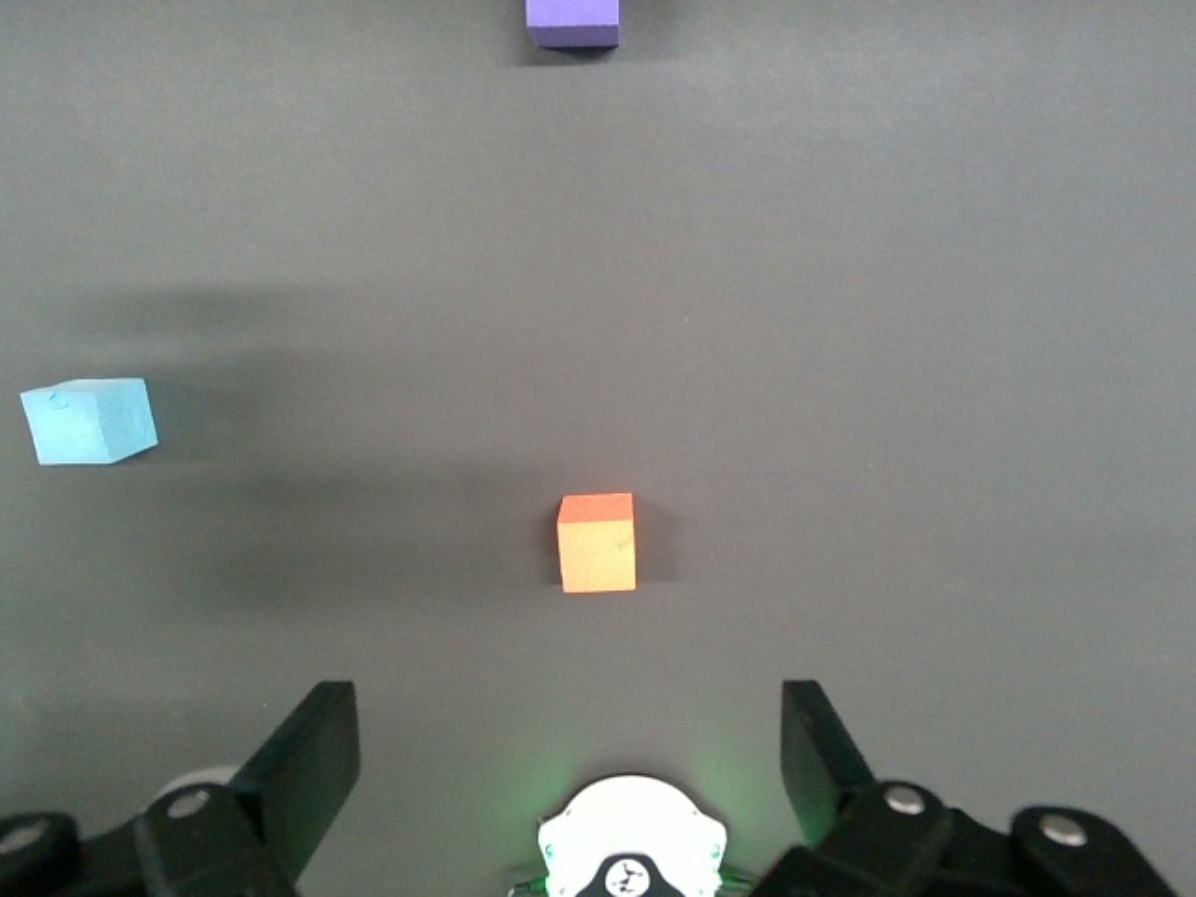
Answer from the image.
- Before the grasp: does the orange block located at (595, 524) fit within a 100 mm grip aperture? True or false?
- True.
- Tell me the distance from the viewpoint to the blue block located at (85, 421). Reply in plain English.
- In this image, the depth of the blue block located at (85, 421) is roughly 568 mm.
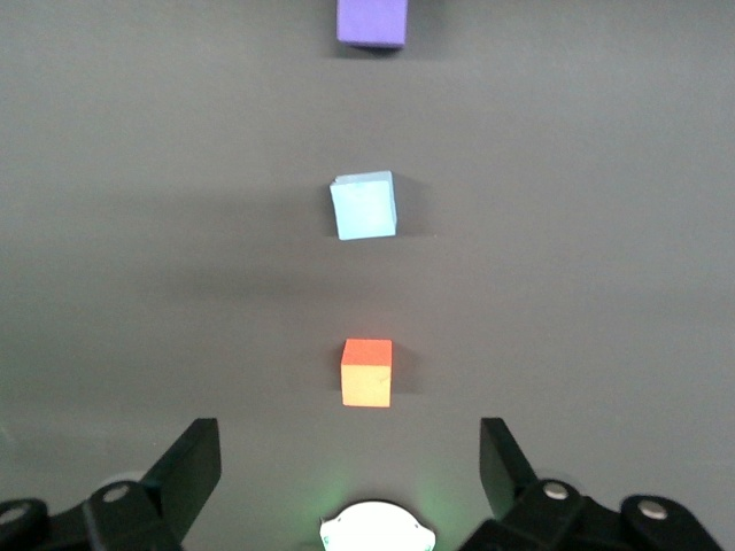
- Tell me the distance from the viewpoint to the orange block located at (369, 356). Reply in plain English.
- In this image, the depth of the orange block located at (369, 356) is roughly 569 mm.
